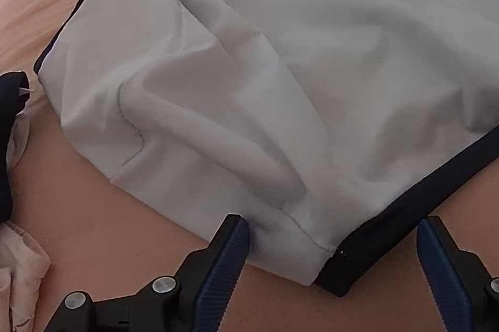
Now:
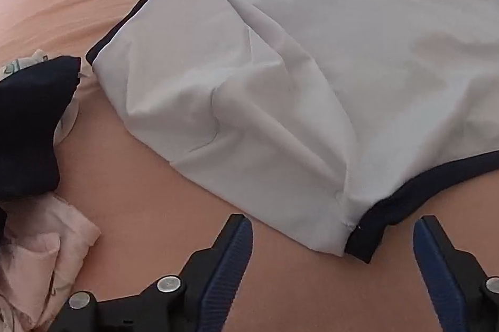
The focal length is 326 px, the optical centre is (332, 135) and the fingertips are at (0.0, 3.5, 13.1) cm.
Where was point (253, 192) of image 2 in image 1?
[192, 207]
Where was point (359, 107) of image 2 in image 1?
[323, 82]
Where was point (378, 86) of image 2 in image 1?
[340, 56]
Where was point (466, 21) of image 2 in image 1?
out of view
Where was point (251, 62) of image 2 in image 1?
[181, 49]
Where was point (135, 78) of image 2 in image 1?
[69, 85]
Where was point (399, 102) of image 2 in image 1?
[367, 72]
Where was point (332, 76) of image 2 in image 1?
[287, 51]
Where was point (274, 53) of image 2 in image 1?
[208, 34]
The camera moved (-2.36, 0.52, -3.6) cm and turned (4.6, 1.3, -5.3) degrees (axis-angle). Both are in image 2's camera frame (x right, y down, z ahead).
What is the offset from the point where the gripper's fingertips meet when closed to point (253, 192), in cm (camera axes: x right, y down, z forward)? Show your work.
Match in image 1: (192, 207)
Lens distortion: too large to triangulate
Depth by eye ≈ 15.6 cm
Right of the camera = (x - centre x) * depth / focal length = (253 - 332) * 15.6 / 326 = -3.8 cm
Down from the camera = (y - centre y) * depth / focal length = (192 - 135) * 15.6 / 326 = 2.7 cm
From the fingertips = (right, down, depth) - fingertips = (-3.8, 2.7, 15.6) - (0.0, 3.5, 13.1) = (-3.8, -0.8, 2.5) cm
Between the fingers? no
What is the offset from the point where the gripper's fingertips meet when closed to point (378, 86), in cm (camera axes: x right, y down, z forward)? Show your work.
Match in image 1: (340, 56)
Lens distortion: small
Corrected for the turn = (340, 56) rotated by (-4.6, -1.3, 5.3) degrees = (338, 84)
Parallax in x = 338 - 378 = -40 px
Pixels from centre = 338 - 332 = 6 px
Depth = (focal length * move right - pixels from centre * move ahead) / parallax = (326 * (-2.36) - 6 * (-3.6)) / (-40) = (-769.36 - (-21.6)) / (-40) = -747.76 / (-40) = 18.7 cm
Right of the camera = (x - centre x) * depth / focal length = (378 - 332) * 18.7 / 326 = 2.6 cm
Down from the camera = (y - centre y) * depth / focal length = (86 - 135) * 18.7 / 326 = -2.8 cm
From the fingertips = (right, down, depth) - fingertips = (2.6, -2.8, 18.7) - (0.0, 3.5, 13.1) = (2.6, -6.3, 5.6) cm
Between the fingers? no
